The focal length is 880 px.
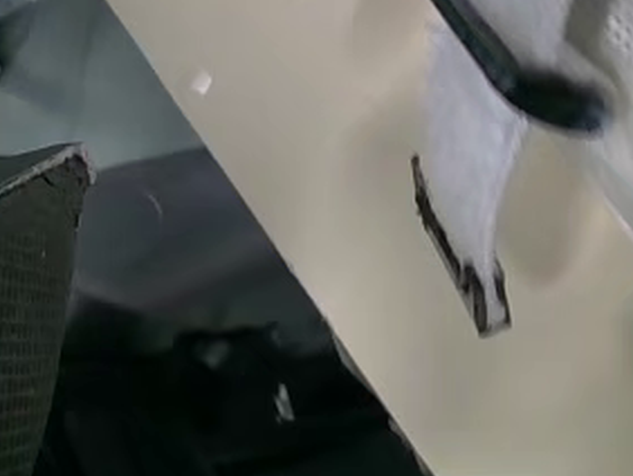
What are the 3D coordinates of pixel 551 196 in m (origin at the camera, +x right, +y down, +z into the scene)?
(0.040, -0.007, 0.149)

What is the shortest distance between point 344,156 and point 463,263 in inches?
2.44

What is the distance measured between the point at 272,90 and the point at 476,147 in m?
0.101

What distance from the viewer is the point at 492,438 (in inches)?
5.79

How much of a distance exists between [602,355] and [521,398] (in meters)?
0.015

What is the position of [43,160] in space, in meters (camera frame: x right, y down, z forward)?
(-0.030, -0.008, 0.095)

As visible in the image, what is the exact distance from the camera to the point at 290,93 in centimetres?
18.8

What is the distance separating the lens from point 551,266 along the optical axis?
147 mm

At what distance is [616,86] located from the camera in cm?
8.3

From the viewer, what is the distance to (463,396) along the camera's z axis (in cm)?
15.2

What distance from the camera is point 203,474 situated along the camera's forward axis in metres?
0.342

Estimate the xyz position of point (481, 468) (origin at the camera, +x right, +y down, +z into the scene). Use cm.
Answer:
(2.7, 3.7, 14.7)

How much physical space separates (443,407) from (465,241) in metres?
0.050

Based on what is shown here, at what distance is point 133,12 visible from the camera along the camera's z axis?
0.224 metres

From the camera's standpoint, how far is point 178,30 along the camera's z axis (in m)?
0.212

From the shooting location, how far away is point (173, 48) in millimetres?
212
